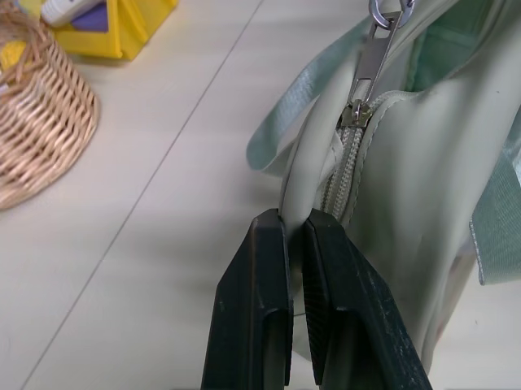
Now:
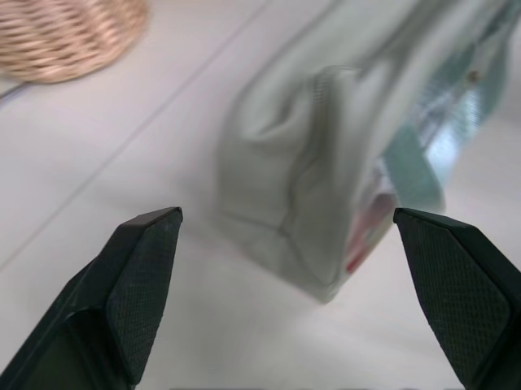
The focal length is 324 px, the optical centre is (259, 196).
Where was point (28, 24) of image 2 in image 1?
out of view
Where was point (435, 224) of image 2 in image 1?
on the gripper
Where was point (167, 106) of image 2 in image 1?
[137, 208]
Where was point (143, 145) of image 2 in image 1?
[118, 263]
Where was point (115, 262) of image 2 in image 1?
on the gripper
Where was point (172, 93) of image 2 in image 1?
[141, 191]
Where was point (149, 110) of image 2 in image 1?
[118, 218]
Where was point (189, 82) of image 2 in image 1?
[157, 173]
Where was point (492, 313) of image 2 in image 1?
on the gripper
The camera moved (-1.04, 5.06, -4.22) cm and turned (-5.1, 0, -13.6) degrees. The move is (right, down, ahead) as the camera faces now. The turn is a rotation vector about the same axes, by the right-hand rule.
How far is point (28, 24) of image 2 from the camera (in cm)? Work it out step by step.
In image 1: out of view, so can't triangulate
Estimated depth ≈ 28.9 cm
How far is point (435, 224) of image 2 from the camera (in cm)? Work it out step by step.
In image 1: it moves with the camera, so can't triangulate
Estimated depth ≈ 8.3 cm
